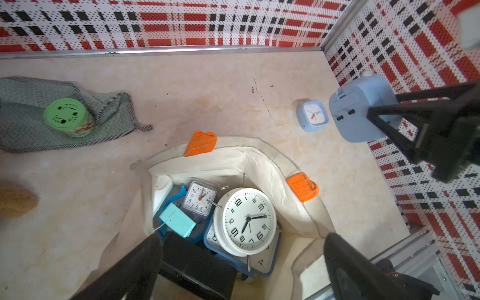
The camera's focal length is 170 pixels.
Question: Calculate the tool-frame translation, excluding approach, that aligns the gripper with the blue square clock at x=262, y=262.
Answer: 0.039 m right, 0.244 m down

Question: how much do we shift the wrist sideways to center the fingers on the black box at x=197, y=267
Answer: 0.074 m left

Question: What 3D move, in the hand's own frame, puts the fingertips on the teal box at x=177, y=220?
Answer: 0.119 m left, 0.161 m down, 0.157 m forward

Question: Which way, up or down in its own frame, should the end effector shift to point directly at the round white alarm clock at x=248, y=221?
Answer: down

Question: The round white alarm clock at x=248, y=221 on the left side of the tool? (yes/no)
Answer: no

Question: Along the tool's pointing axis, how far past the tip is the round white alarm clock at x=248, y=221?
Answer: approx. 0.153 m

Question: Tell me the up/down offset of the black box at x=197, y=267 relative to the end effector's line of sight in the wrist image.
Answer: 0.203 m down

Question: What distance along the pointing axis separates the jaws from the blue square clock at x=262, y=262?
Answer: approx. 0.135 m

